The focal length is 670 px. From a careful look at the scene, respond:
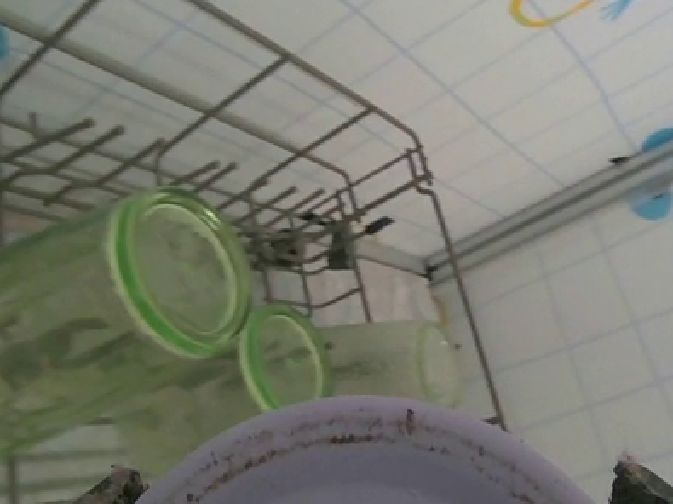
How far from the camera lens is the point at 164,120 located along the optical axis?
49.8 centimetres

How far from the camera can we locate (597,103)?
0.623m

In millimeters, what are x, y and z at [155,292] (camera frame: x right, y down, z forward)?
(-58, 13, 217)

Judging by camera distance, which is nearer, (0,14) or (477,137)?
(0,14)

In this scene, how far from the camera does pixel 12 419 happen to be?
0.248m

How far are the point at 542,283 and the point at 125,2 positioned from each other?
1.921 ft

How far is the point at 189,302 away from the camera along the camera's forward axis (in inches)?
9.05

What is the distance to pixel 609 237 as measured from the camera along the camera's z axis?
76.8 cm

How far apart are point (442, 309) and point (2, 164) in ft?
1.918

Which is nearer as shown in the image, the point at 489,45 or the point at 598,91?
the point at 489,45

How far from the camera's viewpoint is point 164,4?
0.407m

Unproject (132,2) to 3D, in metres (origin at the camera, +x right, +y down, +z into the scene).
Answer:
(-0.119, -0.146, 0.400)

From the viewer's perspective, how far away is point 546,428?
0.772 metres

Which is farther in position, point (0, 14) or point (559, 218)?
point (559, 218)

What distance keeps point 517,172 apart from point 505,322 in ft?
0.686

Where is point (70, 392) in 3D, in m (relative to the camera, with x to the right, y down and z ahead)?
(-0.092, 0.049, 0.234)

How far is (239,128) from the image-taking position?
51.0 centimetres

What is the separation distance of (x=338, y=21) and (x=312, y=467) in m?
0.412

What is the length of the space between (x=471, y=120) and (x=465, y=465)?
21.73 inches

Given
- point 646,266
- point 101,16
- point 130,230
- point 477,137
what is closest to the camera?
point 130,230

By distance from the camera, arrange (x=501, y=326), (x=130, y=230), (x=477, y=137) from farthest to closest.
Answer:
(x=501, y=326), (x=477, y=137), (x=130, y=230)

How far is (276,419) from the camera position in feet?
0.268

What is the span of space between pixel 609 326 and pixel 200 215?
62.8 cm
